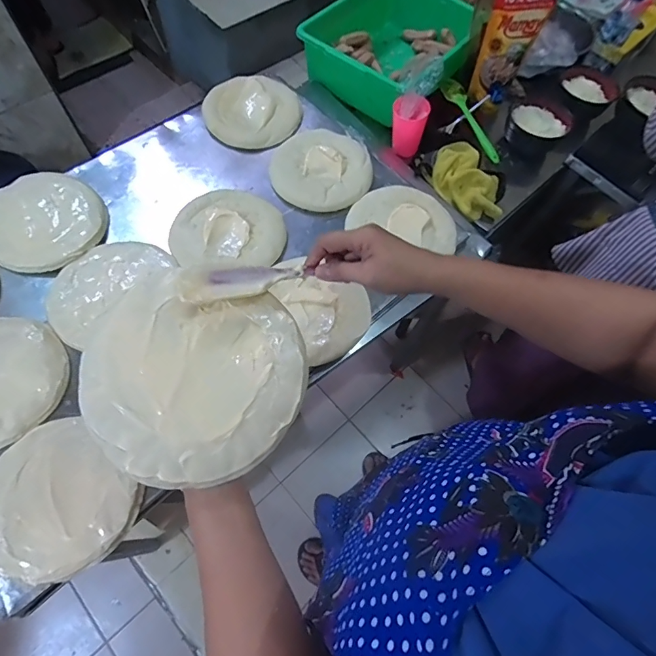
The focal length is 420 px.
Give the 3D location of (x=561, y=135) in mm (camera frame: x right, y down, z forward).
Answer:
(525, -433, 939)

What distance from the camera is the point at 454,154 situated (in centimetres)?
89.6

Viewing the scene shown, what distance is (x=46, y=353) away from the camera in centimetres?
63.2

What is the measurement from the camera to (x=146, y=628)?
1.19 metres

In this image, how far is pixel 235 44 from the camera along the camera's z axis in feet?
5.29

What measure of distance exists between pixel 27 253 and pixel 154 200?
0.23m

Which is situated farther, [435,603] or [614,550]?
[435,603]

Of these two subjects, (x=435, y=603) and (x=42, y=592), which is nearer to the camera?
(x=435, y=603)

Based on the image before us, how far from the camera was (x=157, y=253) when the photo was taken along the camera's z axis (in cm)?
73.3

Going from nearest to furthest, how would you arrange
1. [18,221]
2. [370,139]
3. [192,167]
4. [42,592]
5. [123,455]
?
1. [123,455]
2. [42,592]
3. [18,221]
4. [192,167]
5. [370,139]

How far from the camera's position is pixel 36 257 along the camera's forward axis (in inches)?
28.00

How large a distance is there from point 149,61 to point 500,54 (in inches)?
84.61

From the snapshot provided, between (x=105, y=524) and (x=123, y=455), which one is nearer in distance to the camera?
(x=123, y=455)

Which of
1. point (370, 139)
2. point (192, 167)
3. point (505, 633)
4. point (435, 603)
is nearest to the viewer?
point (505, 633)

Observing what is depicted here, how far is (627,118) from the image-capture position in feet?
3.23

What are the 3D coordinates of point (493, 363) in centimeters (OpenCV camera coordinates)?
(45.8, 9.7, 115.4)

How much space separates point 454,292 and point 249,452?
0.25m

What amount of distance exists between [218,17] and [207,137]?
3.593 feet

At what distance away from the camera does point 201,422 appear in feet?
1.23

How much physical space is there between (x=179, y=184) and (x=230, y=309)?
0.54m

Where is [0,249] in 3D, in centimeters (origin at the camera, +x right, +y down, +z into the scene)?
(-56.1, -13.5, 71.6)

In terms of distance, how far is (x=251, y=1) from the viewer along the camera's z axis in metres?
1.64

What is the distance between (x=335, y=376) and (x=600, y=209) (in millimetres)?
1138
